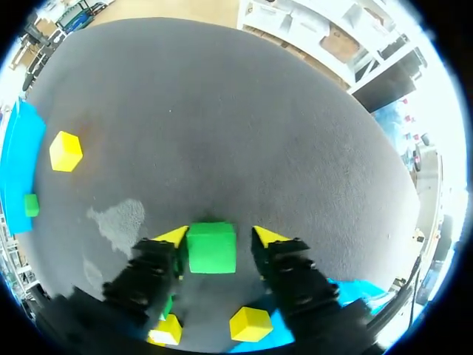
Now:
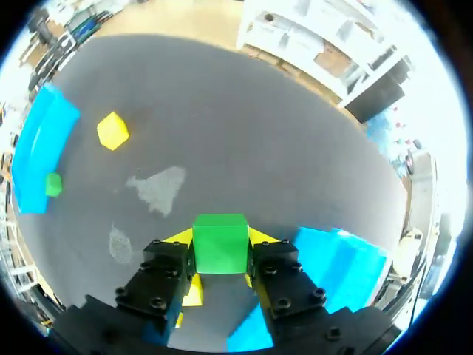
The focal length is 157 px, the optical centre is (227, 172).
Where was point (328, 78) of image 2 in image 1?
[335, 63]
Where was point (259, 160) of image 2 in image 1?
[247, 189]
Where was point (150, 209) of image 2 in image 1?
[113, 248]
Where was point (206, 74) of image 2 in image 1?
[175, 57]
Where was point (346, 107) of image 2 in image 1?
[353, 95]
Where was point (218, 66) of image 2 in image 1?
[193, 44]
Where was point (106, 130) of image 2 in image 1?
[56, 153]
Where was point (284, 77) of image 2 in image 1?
[291, 56]
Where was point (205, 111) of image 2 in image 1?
[167, 113]
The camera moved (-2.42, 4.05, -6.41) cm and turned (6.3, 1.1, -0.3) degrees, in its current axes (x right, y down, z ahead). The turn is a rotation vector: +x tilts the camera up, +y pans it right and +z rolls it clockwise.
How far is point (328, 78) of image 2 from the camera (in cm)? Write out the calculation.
Match in image 1: (335, 63)
Lens distortion: too large to triangulate
Estimated depth ≈ 93.1 cm
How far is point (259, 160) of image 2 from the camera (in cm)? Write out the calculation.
Match in image 1: (247, 189)
Lens distortion: small
Without the rotation = (247, 189) rotated by (-6.3, -1.1, 0.3) degrees = (244, 207)
Disparity in y = 207 - 160 = 47 px
Pixels from centre = 207 - 172 = 35 px
Depth = (focal length * move down - pixels from centre * move ahead) / disparity = (157 * 4.05 - 35 * (-6.41)) / 47 = (635.85 - (-224.35)) / 47 = 860.2 / 47 = 18.3 cm
